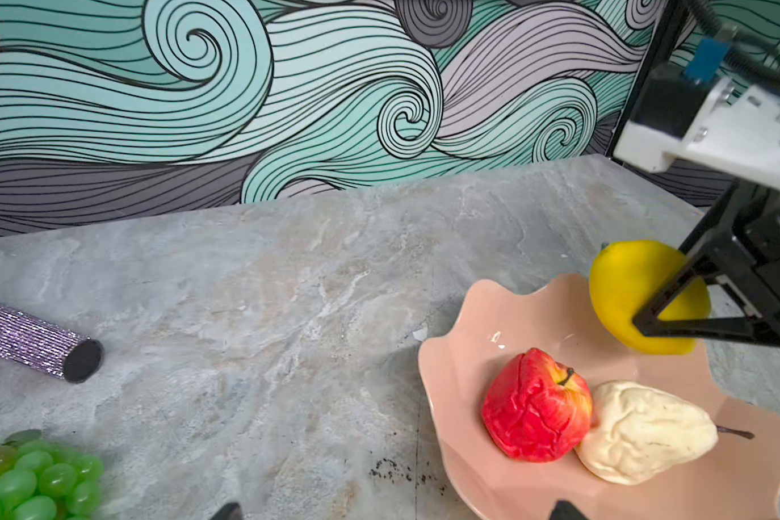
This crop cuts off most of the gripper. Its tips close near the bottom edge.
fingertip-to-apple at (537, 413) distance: 18.9 centimeters.
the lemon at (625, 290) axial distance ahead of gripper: 17.4 centimeters.
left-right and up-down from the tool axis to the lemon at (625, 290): Right 16.1 centimeters and down 2.6 centimeters.
